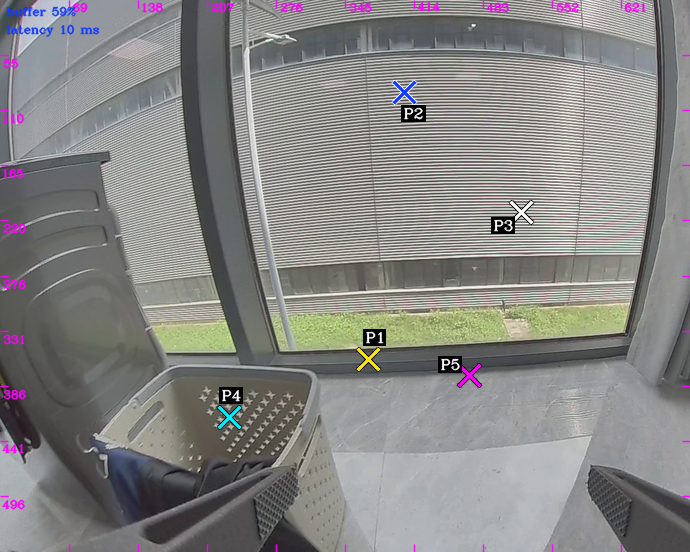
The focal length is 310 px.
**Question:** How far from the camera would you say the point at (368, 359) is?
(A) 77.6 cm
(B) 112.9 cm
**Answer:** B

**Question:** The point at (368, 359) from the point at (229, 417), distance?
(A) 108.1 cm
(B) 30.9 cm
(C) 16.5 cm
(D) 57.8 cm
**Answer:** D

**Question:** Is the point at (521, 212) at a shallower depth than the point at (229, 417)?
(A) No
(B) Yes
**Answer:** A

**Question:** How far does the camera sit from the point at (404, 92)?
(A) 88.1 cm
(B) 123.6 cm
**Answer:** A

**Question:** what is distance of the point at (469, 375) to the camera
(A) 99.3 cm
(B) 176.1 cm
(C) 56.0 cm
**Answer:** A

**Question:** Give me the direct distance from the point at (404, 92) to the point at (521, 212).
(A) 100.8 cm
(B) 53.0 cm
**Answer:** B

